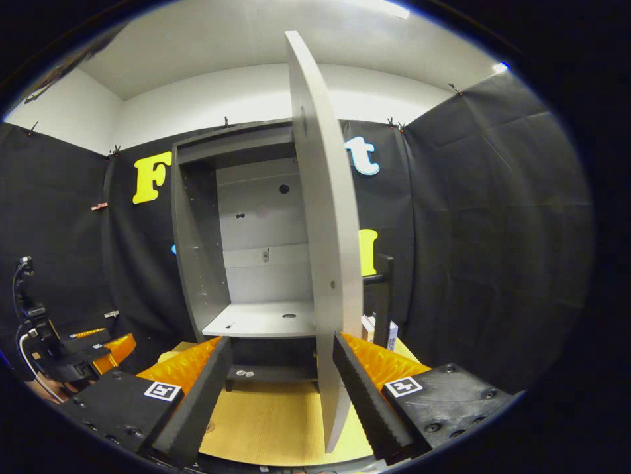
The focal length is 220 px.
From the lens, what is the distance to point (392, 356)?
9.9cm

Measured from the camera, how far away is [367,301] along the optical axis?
3.261ft

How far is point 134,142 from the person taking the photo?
0.779 m

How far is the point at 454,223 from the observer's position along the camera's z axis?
0.777m

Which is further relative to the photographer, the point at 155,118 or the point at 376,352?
the point at 155,118

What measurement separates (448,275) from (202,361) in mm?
991

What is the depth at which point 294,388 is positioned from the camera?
1.822 feet

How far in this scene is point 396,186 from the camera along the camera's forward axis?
3.309 ft

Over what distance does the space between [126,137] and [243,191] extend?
38.97 inches

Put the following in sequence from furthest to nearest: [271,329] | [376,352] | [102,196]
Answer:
1. [102,196]
2. [271,329]
3. [376,352]

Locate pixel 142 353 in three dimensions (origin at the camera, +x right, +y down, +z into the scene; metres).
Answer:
(-0.904, 0.727, 0.686)

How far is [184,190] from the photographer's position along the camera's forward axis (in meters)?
0.491

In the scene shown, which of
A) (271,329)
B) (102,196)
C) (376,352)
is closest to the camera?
(376,352)

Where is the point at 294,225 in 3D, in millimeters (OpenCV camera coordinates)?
(-77, -50, 776)

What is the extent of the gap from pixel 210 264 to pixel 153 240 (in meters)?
0.467

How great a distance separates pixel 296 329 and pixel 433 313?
74.4 cm

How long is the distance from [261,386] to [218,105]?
1.553 m

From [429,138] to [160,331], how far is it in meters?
1.744

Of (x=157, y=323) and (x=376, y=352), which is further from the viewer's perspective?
(x=157, y=323)

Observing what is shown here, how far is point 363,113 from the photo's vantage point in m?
1.022

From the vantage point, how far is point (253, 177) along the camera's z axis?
29.68 inches

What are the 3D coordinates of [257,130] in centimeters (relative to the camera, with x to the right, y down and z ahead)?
(-13.7, -31.3, 46.6)
